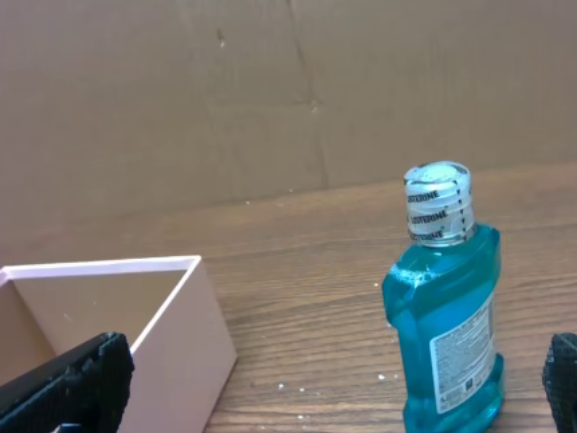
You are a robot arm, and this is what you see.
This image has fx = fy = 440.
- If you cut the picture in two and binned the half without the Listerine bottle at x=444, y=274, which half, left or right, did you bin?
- left
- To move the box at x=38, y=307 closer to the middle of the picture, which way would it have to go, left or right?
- right
